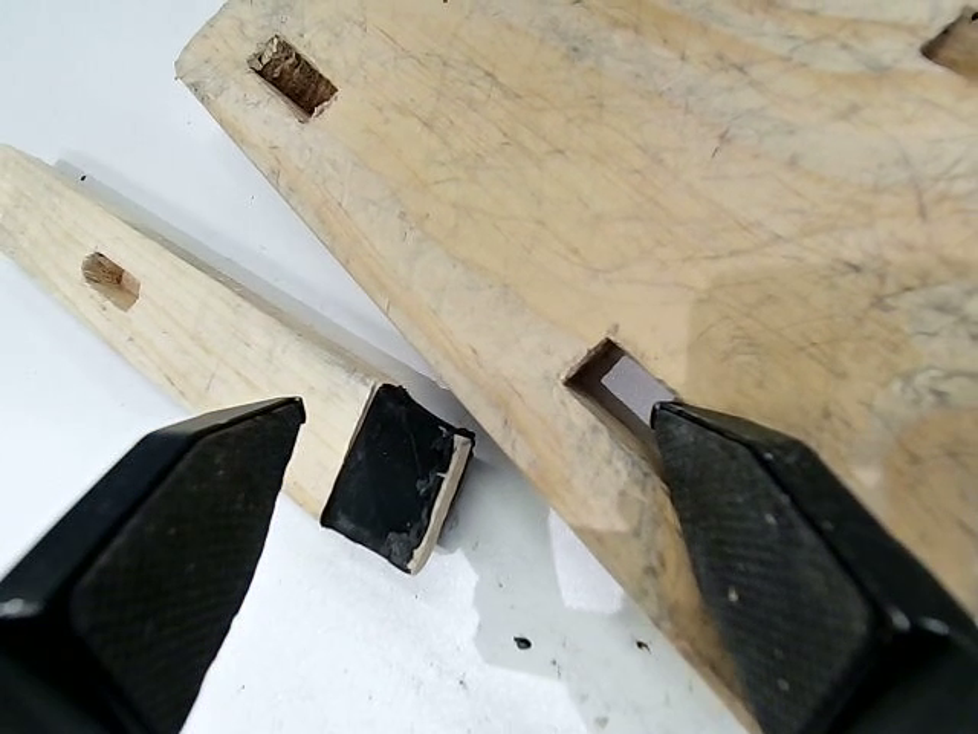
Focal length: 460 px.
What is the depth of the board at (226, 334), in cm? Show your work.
Physical span ≈ 3.8 cm
Opposite edges: (179, 401), (255, 295)
Span in pixels = √((255 − 179)² + (401 − 295)²) = 130 px
Depth = focal length × physical span ÷ span in pixels = 460 × 3.8 ÷ 130 = 13.4 cm
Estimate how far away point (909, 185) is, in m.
0.092
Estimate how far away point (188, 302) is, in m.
0.144
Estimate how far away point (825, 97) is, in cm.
10.0
